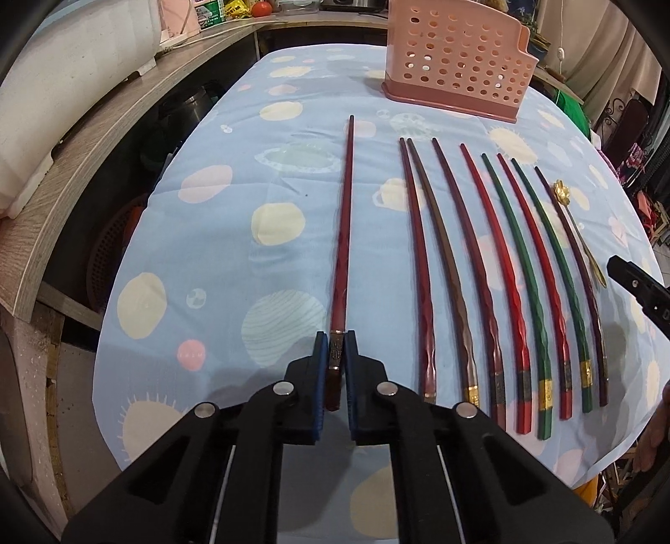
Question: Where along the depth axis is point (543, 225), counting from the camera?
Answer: 165 mm

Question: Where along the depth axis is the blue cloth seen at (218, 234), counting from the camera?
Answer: 159 mm

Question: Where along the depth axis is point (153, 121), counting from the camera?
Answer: 402 mm

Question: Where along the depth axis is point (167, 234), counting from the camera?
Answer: 160 mm

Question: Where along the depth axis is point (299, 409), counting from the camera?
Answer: 67 mm

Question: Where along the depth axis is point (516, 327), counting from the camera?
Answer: 126 mm

